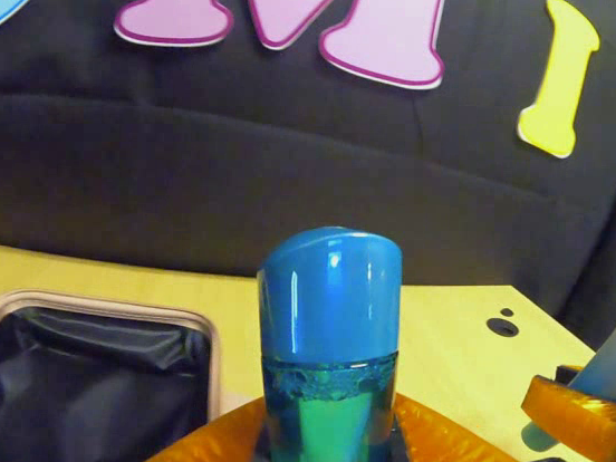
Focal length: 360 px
width of the lid in scene	0.038 m.
estimated depth of the lid	0.091 m.
